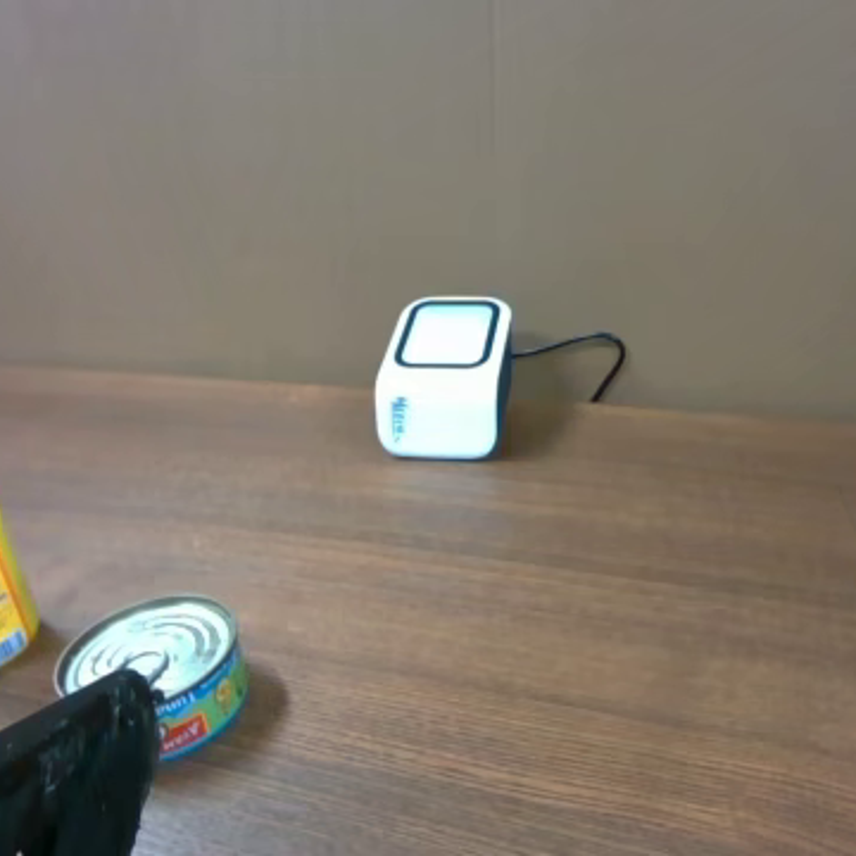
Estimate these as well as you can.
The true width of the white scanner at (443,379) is 9.6 cm.
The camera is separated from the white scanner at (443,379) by 54.7 cm.
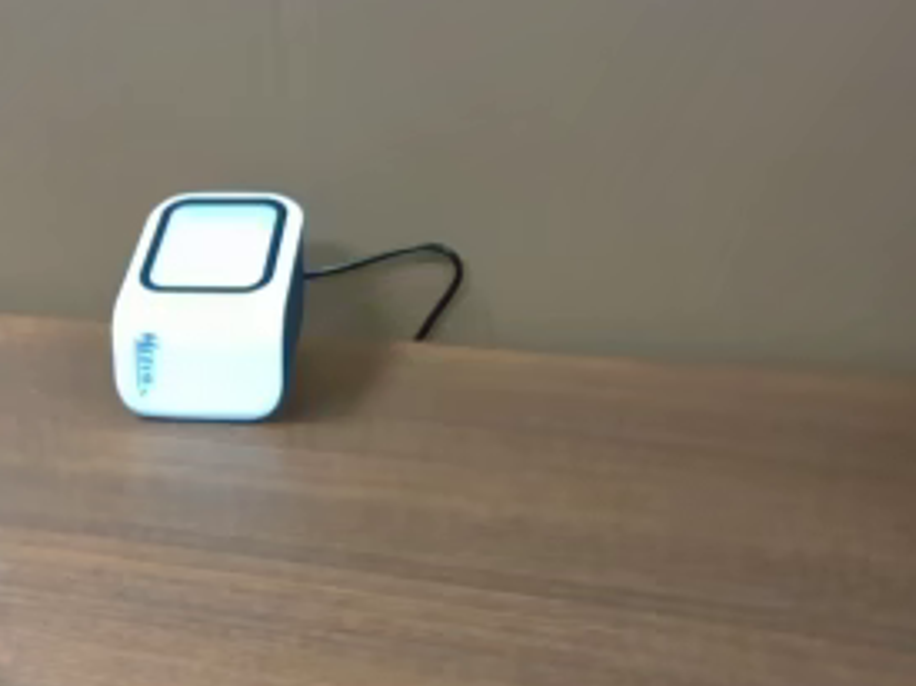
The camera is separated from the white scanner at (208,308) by 54.7 cm.
